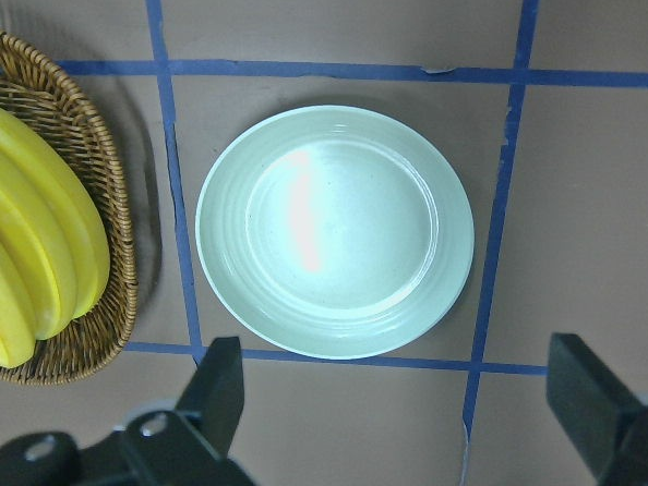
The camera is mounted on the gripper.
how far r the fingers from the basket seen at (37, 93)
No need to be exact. 32 centimetres
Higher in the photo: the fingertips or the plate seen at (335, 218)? the plate seen at (335, 218)
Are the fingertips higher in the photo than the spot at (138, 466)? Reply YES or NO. YES
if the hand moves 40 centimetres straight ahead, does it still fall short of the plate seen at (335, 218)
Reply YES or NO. NO
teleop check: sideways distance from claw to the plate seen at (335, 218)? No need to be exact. left by 3 centimetres
